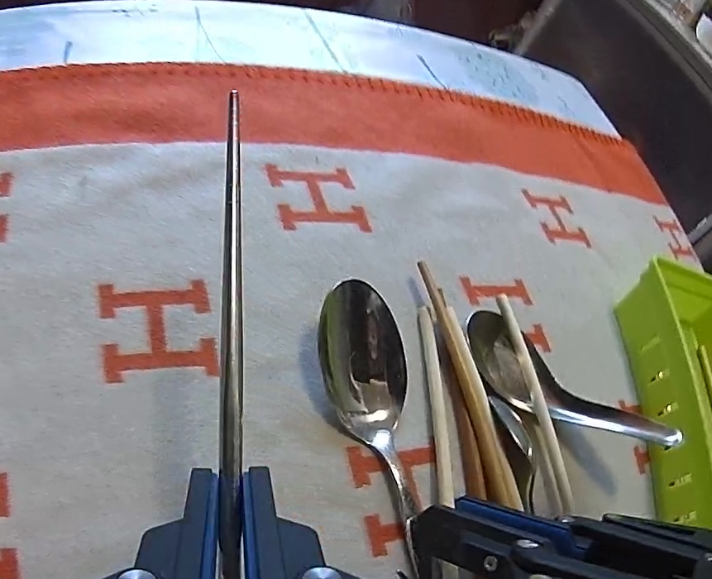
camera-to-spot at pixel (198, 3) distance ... 34 cm
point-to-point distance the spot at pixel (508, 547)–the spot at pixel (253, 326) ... 13 cm
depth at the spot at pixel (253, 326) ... 21 cm
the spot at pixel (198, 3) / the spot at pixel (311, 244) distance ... 25 cm
